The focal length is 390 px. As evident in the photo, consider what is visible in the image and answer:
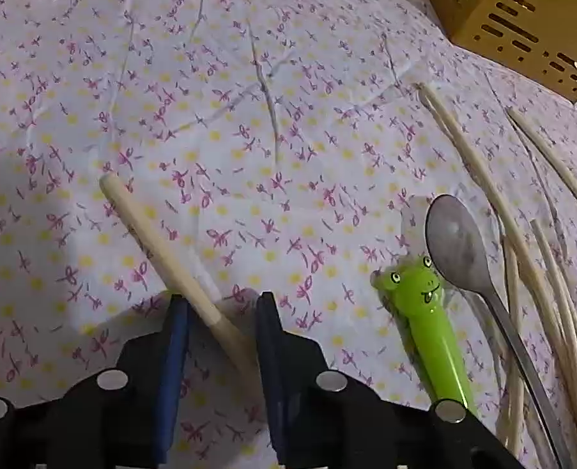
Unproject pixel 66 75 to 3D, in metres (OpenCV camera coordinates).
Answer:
(-0.092, -0.067, 0.137)

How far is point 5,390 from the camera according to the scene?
9.2 cm

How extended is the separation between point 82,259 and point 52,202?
24 mm

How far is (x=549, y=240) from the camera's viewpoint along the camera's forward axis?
18.3 cm

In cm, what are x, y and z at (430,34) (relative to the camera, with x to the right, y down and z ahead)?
(9.7, -12.5, 22.1)

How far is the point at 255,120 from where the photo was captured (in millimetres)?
154

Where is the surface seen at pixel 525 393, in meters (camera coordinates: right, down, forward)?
(0.111, 0.072, 0.146)

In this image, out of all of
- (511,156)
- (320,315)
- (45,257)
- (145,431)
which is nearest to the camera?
(145,431)

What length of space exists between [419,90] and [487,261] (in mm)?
94

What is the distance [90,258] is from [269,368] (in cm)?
7.0

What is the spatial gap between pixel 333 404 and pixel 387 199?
0.10 metres

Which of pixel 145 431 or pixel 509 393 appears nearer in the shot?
pixel 145 431

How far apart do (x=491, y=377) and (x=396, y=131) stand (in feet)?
0.38

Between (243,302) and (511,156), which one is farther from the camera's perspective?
(511,156)

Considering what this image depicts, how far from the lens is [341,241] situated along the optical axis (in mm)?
145

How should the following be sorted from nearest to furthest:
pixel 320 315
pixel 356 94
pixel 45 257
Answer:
1. pixel 45 257
2. pixel 320 315
3. pixel 356 94

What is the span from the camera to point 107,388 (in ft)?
0.22

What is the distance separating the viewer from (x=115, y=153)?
0.431 ft

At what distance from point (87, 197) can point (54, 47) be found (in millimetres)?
83

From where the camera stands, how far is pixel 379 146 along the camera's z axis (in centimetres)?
16.8

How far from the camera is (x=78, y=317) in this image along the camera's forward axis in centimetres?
10.8

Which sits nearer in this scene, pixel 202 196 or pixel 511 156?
pixel 202 196

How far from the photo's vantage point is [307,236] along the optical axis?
0.14 m
